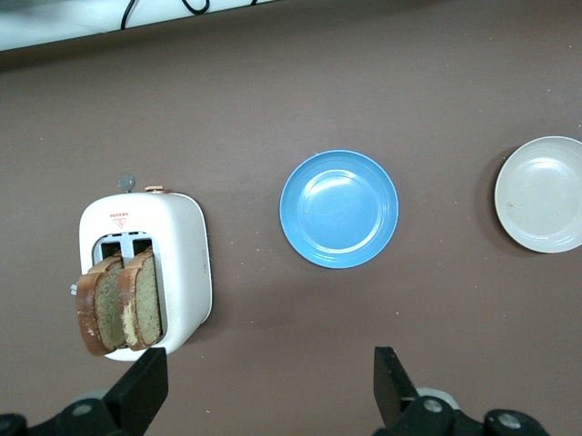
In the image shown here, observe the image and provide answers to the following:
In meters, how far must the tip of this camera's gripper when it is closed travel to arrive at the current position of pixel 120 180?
0.395

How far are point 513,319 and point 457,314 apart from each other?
10.1cm

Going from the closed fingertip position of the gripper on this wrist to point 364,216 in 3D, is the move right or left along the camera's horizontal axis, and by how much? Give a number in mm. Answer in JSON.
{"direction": "right", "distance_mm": 130}

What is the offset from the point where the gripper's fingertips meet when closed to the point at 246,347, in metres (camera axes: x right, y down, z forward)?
(-0.073, 0.160, 0.458)

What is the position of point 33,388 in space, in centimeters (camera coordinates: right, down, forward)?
(-46.5, 29.7, 62.3)

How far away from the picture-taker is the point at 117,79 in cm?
60.1

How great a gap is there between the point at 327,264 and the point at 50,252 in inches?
19.11

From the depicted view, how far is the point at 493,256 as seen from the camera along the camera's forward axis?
0.618 meters

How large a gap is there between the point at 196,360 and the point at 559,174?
28.07 inches

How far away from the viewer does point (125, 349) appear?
0.456m

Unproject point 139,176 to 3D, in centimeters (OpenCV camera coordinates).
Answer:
(-26.8, -7.9, 60.8)

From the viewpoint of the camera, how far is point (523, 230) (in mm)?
609

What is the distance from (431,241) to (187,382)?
0.500 m

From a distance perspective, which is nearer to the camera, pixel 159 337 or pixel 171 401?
pixel 159 337

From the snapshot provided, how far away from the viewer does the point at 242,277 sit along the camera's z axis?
617 mm

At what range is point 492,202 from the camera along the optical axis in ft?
2.014

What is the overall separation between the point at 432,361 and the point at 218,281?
407 millimetres

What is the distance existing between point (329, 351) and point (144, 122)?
1.689 feet

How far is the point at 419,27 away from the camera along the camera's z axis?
600 mm

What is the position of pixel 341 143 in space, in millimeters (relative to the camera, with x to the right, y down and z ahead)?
(82, -135, 608)

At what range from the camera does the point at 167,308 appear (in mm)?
455

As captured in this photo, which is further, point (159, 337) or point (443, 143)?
point (443, 143)

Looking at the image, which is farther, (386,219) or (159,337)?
(386,219)

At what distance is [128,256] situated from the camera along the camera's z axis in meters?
0.456

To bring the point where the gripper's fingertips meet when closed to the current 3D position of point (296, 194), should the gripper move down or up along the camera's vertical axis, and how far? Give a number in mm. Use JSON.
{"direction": "up", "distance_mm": 108}
